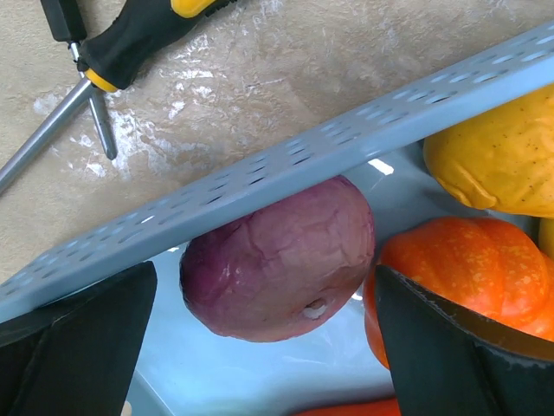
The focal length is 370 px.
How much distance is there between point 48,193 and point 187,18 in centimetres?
10.4

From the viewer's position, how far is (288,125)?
0.163m

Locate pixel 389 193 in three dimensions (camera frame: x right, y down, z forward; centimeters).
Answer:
(5.2, -0.7, 17.3)

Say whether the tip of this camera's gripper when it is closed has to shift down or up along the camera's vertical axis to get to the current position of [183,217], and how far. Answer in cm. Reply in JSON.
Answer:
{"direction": "up", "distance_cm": 2.3}

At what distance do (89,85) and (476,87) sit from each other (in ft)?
0.451

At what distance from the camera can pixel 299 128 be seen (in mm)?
164

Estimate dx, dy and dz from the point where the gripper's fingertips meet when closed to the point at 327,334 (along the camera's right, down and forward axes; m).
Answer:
(0.033, 0.043, 0.053)

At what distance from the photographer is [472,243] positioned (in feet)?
0.459

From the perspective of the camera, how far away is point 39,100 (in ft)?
0.520

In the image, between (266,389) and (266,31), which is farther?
(266,389)

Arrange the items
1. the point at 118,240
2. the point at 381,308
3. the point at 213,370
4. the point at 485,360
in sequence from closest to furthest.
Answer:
1. the point at 485,360
2. the point at 118,240
3. the point at 381,308
4. the point at 213,370

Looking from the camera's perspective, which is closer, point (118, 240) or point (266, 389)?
point (118, 240)

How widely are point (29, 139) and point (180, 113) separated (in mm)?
64

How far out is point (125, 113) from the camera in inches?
6.35

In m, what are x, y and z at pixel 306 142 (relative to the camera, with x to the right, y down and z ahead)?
(0.010, -0.021, 0.123)

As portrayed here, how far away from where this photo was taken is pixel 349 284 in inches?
5.12

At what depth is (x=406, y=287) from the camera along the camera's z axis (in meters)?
0.112

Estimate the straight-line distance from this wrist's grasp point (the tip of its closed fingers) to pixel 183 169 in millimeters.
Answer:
60

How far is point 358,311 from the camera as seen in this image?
7.73 inches

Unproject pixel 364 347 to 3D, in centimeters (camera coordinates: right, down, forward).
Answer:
(4.9, 7.7, 20.5)

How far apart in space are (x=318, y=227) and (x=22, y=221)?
14.8 cm

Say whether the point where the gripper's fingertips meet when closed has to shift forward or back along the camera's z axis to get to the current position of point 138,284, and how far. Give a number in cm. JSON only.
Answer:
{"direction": "back", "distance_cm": 1.9}

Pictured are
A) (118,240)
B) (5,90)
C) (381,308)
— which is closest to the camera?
(118,240)

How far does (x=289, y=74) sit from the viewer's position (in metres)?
0.156

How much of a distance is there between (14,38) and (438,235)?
188mm

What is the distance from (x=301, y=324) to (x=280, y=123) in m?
0.084

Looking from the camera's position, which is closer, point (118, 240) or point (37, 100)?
point (118, 240)
